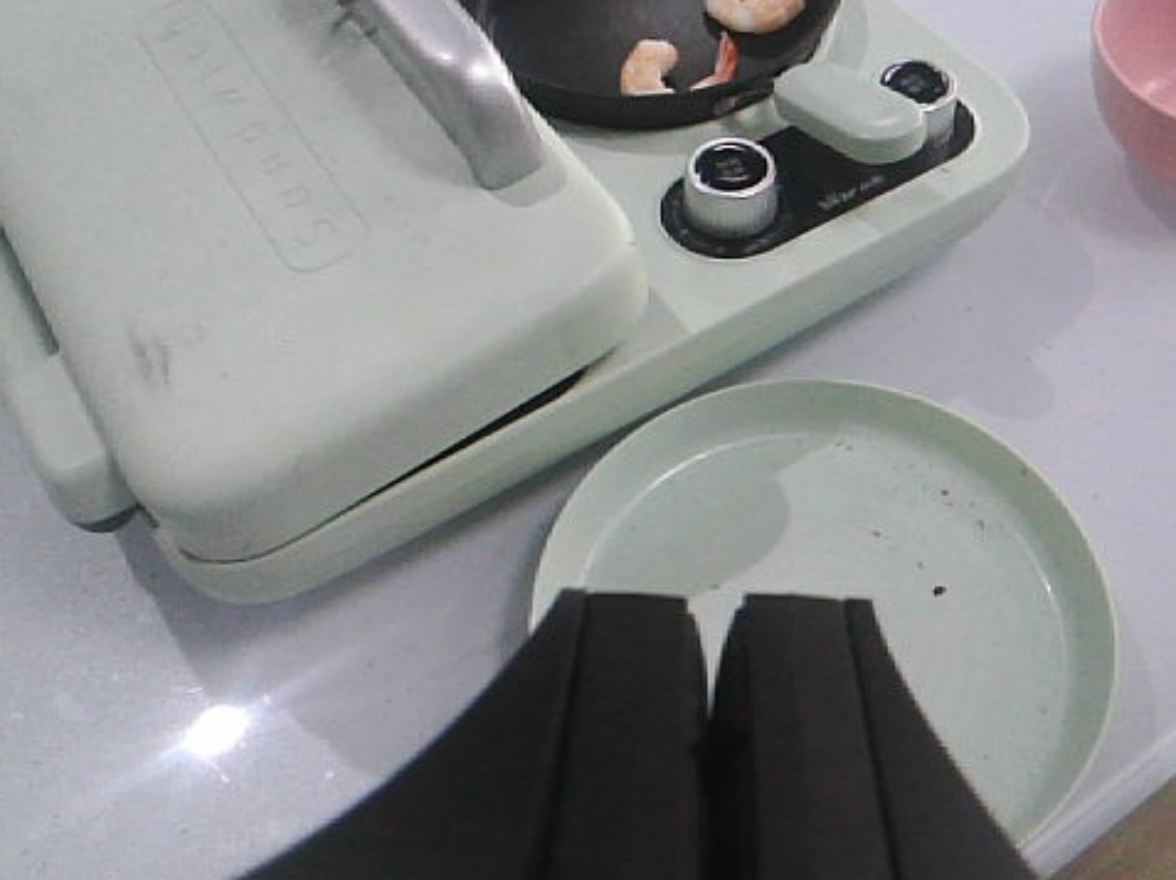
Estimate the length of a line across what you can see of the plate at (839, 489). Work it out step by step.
Actual size ≈ 18.0 cm
Edges: (609, 454), (1110, 684)
Size in the image = sqrt((1110 - 609)^2 + (684 - 454)^2) = 551 px
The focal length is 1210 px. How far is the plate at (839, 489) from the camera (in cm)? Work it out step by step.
Distance = focal length * actual size / size in the image = 1210 * 18.0 / 551 = 39.5 cm
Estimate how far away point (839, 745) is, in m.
0.090
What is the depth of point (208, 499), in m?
0.332
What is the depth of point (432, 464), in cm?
37.2
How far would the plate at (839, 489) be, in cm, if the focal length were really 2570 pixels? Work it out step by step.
Distance = focal length * actual size / size in the image = 2570 * 18.0 / 551 = 84.0 cm
